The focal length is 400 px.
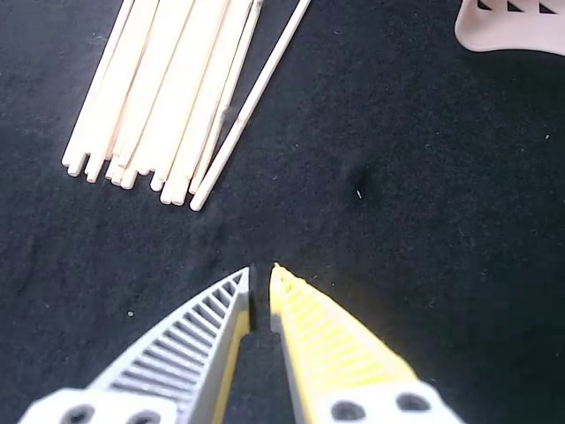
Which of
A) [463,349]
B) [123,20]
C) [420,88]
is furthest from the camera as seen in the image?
[123,20]

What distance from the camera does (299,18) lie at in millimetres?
226

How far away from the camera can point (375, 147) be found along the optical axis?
18.9 cm

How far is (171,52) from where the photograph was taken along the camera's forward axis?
8.98 inches

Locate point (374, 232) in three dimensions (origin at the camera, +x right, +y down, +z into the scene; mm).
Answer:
(44, 11, 173)

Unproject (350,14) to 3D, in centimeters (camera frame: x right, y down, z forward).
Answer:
(4.3, -10.6, 22.2)

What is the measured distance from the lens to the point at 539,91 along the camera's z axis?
7.43 inches

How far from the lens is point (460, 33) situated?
0.677ft

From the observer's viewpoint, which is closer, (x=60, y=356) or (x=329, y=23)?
(x=60, y=356)

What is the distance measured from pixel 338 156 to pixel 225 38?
0.098 m

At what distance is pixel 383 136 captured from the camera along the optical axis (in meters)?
0.191

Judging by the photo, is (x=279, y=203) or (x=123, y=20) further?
(x=123, y=20)

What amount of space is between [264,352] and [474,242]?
0.318ft

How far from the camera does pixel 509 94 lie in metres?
0.190

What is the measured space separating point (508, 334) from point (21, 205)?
22.8 cm

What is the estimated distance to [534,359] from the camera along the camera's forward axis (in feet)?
0.483

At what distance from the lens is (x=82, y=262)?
188mm

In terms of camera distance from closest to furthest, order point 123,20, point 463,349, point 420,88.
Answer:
1. point 463,349
2. point 420,88
3. point 123,20

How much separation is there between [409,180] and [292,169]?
0.174 feet

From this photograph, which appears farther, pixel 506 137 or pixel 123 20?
pixel 123 20

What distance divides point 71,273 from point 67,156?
0.209ft

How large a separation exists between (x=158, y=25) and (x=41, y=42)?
7.8 centimetres

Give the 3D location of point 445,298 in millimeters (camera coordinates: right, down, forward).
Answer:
(68, 36, 160)
